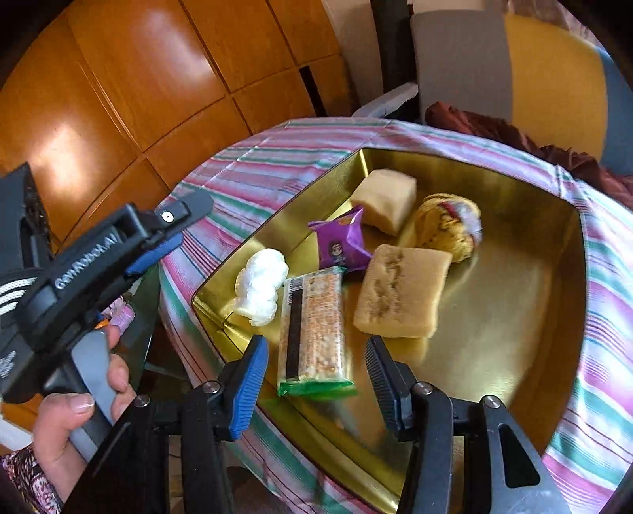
If you measured straight from point (332, 286) to point (137, 329) with a ruler, what would you get?
[1] 52 cm [2] 33 cm [3] 82 cm

2

What depth would a depth sensor at the camera report for point (440, 362)?
[1] 15 cm [2] 25 cm [3] 9 cm

1

How much distance lies between point (450, 290) and point (177, 411), point to point?
[1] 20 cm [2] 32 cm [3] 52 cm

1

Looking at this photo, what's the depth of point (137, 329)?
[1] 54 cm [2] 30 cm

2

Please report the distance between the lens and point (129, 390).
[1] 18 cm [2] 10 cm [3] 6 cm

2

